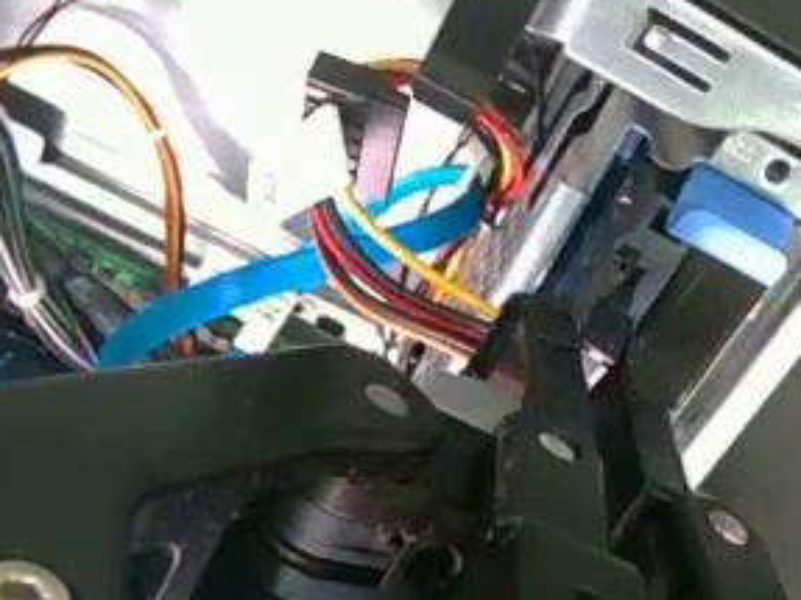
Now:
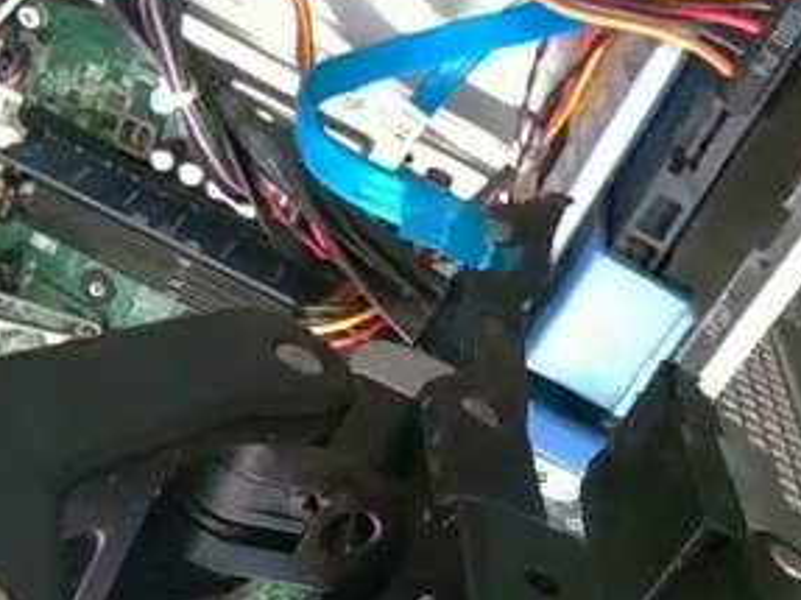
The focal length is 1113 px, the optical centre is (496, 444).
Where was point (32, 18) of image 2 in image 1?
out of view
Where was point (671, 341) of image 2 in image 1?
out of view
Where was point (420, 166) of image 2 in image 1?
[310, 315]
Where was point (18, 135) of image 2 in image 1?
out of view
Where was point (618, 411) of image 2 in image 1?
out of view
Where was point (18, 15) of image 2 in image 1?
out of view
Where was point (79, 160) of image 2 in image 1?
out of view
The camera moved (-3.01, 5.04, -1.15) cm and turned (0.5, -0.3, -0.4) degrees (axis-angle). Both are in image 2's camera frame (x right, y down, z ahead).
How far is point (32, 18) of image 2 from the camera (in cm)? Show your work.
Same point in image 1: out of view, so can't triangulate
Estimated depth ≈ 31.6 cm
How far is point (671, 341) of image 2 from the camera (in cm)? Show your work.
Same point in image 1: out of view, so can't triangulate
Estimated depth ≈ 20.3 cm
